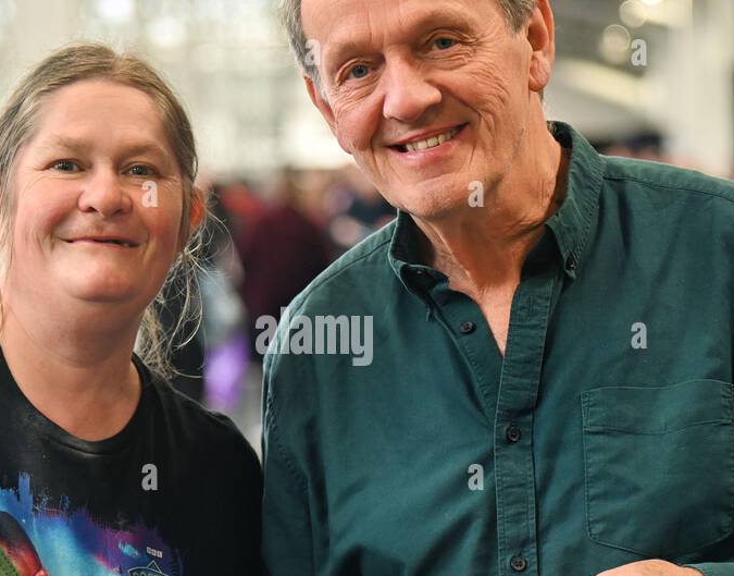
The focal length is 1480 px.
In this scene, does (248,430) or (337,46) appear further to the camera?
(248,430)

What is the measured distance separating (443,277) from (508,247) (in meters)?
0.08

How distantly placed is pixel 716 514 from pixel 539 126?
18.5 inches

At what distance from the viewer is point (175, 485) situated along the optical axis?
166 cm

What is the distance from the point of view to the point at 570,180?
1611mm

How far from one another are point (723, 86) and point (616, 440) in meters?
18.4

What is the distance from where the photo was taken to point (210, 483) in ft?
5.57

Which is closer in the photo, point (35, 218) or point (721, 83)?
point (35, 218)

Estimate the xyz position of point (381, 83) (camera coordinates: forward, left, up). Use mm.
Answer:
(1537, -14, 209)

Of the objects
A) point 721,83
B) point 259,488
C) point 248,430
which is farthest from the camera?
point 721,83

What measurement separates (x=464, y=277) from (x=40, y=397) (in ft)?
1.59

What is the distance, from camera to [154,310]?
77.2 inches

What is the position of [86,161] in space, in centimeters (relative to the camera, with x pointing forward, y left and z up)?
(163, 31, 14)

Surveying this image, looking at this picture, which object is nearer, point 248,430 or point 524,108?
point 524,108

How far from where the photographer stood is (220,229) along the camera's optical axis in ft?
6.93

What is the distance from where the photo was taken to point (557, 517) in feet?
4.89

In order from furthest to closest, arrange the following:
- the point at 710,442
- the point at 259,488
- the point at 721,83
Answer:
the point at 721,83
the point at 259,488
the point at 710,442

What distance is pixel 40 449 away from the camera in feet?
5.22

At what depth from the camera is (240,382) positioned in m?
11.1

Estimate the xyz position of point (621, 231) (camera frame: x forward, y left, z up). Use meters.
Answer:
(1.61, -0.27, 0.06)

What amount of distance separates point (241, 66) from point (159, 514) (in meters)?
37.0

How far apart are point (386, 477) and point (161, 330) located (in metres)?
0.51

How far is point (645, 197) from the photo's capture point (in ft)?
5.33
